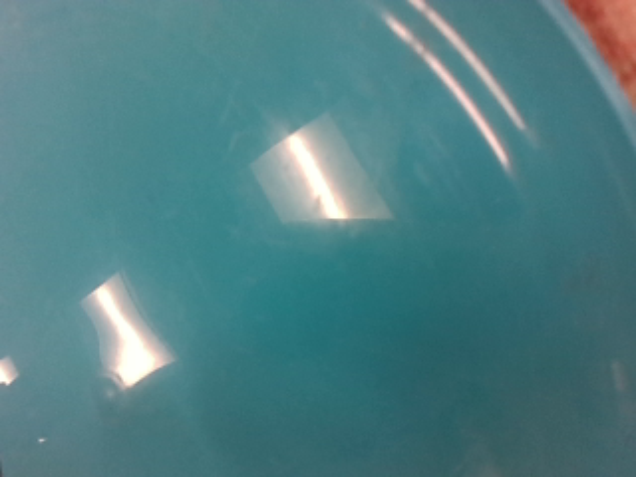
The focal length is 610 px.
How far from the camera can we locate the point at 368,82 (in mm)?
83

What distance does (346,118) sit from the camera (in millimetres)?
85

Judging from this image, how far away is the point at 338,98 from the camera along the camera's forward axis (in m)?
0.085

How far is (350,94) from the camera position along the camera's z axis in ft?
0.276

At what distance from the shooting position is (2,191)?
0.107 m
